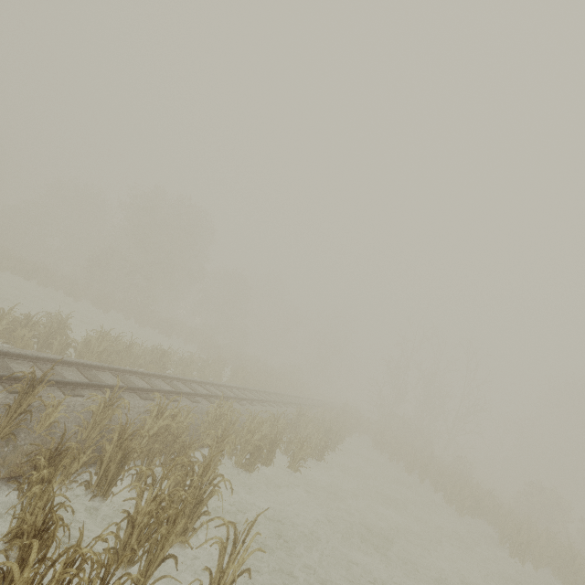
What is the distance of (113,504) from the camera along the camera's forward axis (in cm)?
630

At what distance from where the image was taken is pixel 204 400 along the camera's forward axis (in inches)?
498

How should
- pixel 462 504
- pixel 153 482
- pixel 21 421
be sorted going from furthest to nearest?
pixel 462 504 > pixel 21 421 > pixel 153 482

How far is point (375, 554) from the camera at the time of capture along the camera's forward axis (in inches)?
365

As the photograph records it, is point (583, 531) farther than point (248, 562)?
Yes

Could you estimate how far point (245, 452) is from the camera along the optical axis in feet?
32.5

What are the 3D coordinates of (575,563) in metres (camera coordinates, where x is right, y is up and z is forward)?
(13.25, -12.69, 13.70)

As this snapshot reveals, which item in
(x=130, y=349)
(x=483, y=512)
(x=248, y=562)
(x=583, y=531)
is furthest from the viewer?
(x=583, y=531)

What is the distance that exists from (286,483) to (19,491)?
8.77 meters

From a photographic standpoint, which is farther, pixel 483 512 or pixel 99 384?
pixel 483 512

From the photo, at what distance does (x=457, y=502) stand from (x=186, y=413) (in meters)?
17.9

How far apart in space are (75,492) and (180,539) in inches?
121

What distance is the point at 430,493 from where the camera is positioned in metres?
19.6

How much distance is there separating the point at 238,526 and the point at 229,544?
0.80 metres

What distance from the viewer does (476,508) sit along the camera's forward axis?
1781cm

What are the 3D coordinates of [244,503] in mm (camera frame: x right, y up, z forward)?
(-1421, -6241, 8664)

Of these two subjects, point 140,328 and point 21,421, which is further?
point 140,328
